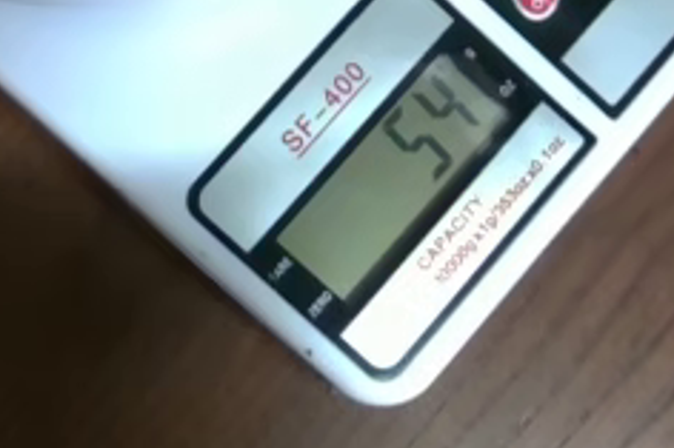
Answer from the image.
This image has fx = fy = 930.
Judging by eye, the display is 19 cm from the camera.
Judging by eye, the scale is 19 cm from the camera.
A grasp on the display requires a jaw opening of about 2 cm.
